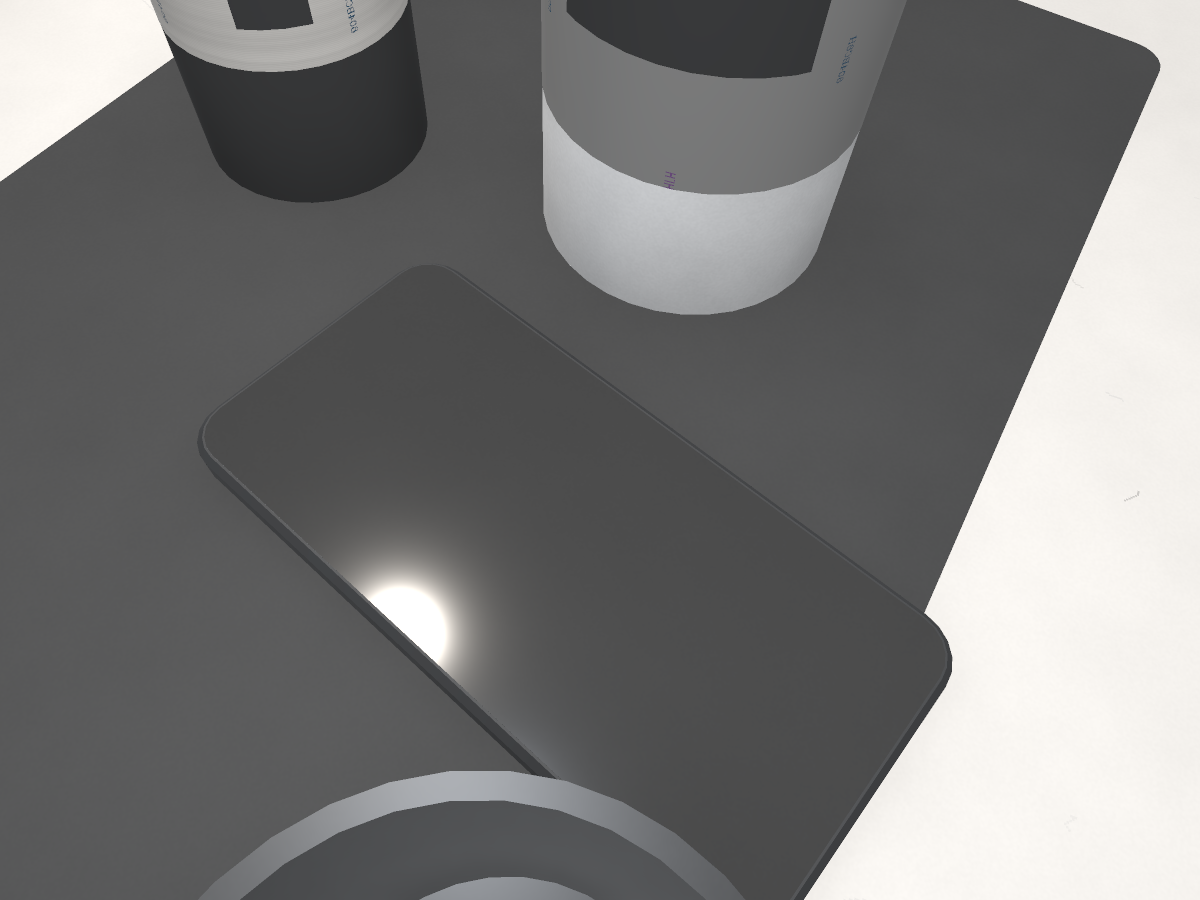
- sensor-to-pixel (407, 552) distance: 182 millimetres.
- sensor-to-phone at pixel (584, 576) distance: 181 millimetres.
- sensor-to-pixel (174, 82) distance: 263 millimetres.
